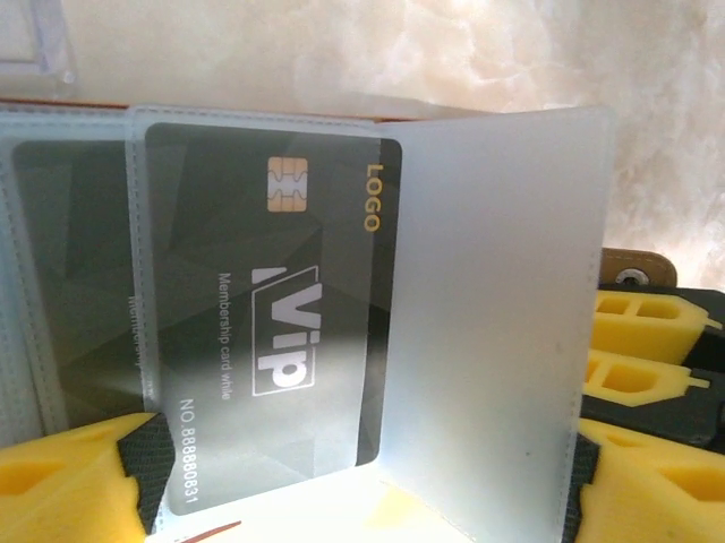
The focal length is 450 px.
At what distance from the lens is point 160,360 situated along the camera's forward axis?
0.290 feet

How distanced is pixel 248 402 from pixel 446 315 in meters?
0.048

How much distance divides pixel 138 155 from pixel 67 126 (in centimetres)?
1.2

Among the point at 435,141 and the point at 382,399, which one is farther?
the point at 382,399

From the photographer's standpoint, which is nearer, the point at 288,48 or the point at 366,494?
the point at 288,48

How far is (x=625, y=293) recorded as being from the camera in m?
0.142

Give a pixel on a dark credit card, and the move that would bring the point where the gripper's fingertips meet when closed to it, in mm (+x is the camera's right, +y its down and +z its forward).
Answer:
(272,328), offset (-19, -22, 5)

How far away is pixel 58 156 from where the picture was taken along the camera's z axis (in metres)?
0.074

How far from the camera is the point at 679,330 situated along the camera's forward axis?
11.7 centimetres

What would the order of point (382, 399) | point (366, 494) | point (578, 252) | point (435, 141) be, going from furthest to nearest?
point (366, 494) > point (382, 399) > point (435, 141) > point (578, 252)

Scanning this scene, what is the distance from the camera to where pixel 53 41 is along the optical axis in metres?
0.079

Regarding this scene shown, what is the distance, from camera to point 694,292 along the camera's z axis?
0.133 meters

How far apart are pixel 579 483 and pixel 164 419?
0.272ft

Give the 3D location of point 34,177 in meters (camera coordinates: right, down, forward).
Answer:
(-0.053, -0.016, 0.073)

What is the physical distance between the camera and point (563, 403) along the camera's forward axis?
0.250 ft

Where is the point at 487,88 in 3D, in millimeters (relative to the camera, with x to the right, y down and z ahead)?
(43, -60, 142)

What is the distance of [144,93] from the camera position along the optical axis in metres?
0.089

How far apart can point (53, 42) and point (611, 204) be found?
209 millimetres
